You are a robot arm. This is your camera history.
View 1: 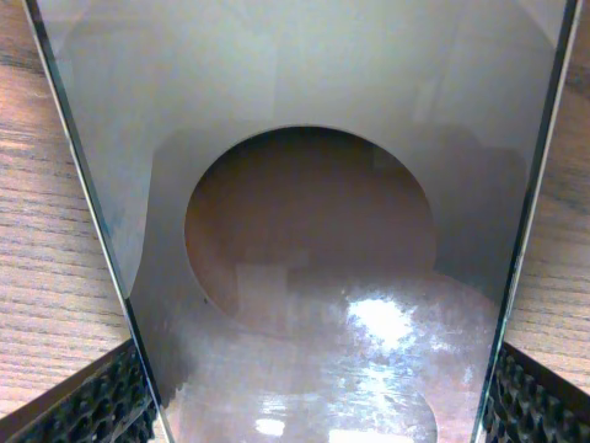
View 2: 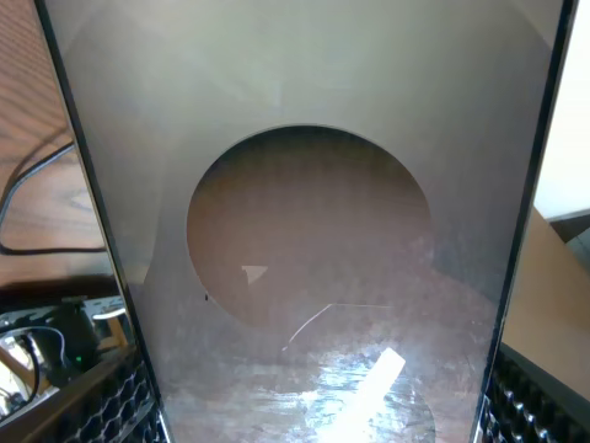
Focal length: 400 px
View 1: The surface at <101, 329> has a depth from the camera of 4 inches.
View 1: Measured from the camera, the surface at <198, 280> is 3 inches away.
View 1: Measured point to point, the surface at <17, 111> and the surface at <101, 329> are 2 inches apart.
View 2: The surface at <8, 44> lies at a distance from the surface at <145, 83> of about 9 inches.
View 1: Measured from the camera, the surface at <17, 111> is 3 inches away.
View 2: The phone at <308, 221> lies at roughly 3 inches from the camera.
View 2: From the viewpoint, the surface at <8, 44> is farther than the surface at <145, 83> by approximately 6 inches.
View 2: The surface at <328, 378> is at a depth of 3 inches.
